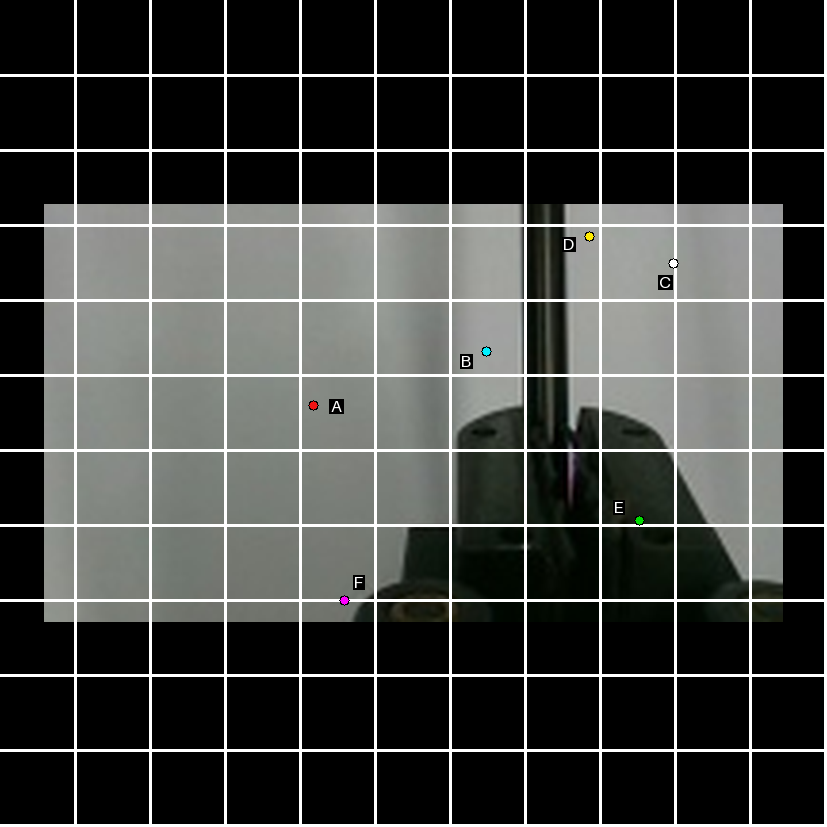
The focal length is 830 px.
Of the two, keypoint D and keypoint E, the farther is keypoint D.
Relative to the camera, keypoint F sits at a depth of 0.192 m.
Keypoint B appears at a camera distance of 0.187 m.
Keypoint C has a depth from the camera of 0.180 m.
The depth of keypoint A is 0.193 m.
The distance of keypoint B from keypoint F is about 0.066 m.
